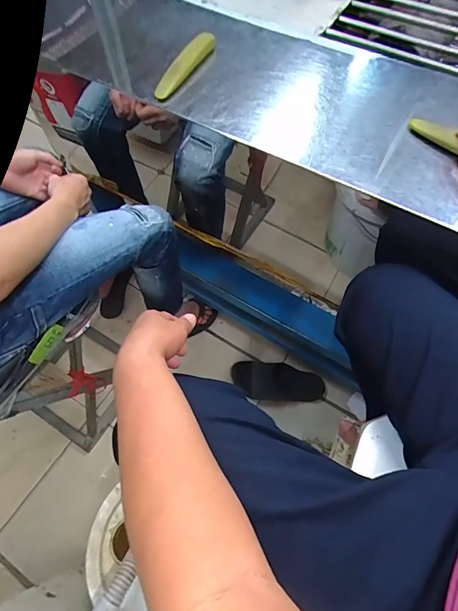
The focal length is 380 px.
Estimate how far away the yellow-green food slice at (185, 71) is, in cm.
63.5
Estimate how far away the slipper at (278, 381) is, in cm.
114.1
